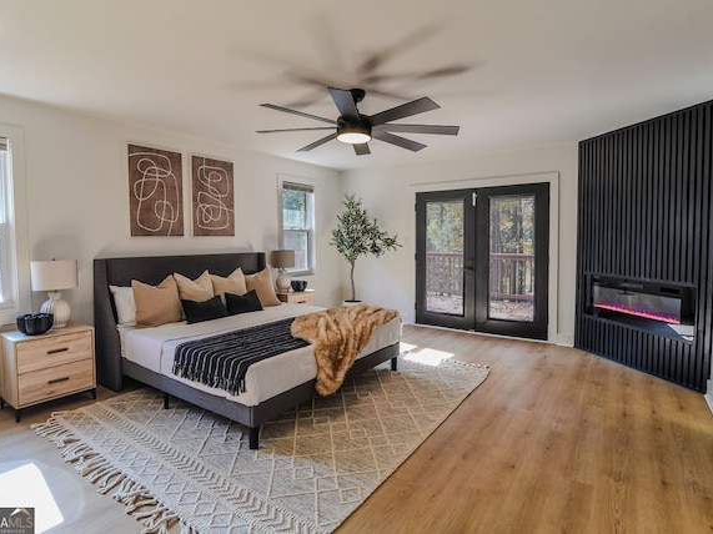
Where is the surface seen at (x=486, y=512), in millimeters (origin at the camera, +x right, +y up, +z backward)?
(677, -1278, -2122)

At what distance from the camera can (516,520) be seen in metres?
2.05

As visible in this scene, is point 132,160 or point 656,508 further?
point 132,160

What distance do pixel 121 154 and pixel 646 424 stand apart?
531 centimetres

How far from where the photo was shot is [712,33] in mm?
2424

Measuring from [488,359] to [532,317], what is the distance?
1273mm

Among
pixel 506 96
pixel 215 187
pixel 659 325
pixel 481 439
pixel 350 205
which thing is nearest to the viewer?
pixel 481 439

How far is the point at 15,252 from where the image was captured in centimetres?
348

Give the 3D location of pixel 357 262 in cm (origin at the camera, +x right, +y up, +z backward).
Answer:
(2, 8, -715)

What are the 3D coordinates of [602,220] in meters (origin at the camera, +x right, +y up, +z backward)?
(2.86, 0.54, -4.74)

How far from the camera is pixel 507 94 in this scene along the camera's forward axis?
3.42 meters

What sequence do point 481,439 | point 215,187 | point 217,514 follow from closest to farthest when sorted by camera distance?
point 217,514, point 481,439, point 215,187

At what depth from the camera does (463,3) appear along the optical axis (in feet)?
6.90

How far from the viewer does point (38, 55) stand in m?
2.65

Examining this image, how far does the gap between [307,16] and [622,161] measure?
3.88 meters

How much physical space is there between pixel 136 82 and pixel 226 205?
7.24 ft

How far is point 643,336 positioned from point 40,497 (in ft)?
17.0

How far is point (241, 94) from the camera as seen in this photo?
11.1 ft

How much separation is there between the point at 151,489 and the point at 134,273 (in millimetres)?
2519

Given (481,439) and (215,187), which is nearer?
(481,439)

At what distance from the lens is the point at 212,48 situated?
8.42ft

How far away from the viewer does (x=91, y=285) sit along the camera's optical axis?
13.2ft

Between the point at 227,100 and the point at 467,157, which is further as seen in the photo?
the point at 467,157
